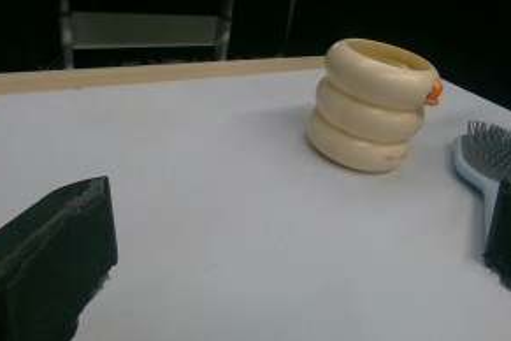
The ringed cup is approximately 95 millimetres in width.
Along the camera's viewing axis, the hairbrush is 378 millimetres out.
